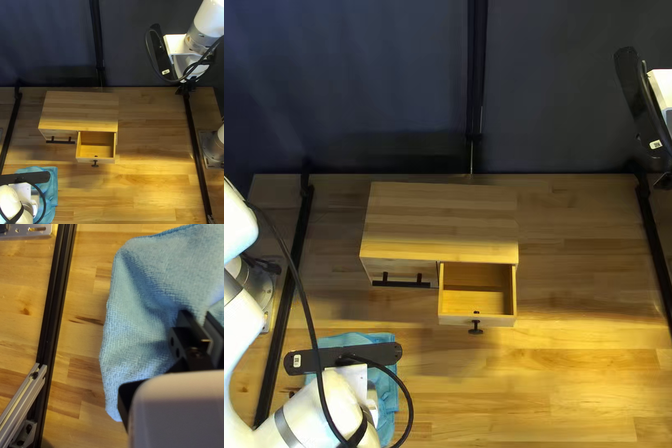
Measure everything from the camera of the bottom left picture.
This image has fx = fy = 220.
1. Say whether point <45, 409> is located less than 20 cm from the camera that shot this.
No.
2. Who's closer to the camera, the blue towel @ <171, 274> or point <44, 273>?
Going with the blue towel @ <171, 274>.
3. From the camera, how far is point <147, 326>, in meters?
It's roughly 0.167 m from the lens.
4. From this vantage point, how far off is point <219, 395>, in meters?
Roughly 0.071 m.
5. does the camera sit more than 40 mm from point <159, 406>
Yes.
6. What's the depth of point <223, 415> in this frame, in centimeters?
It's 6.5 cm away.
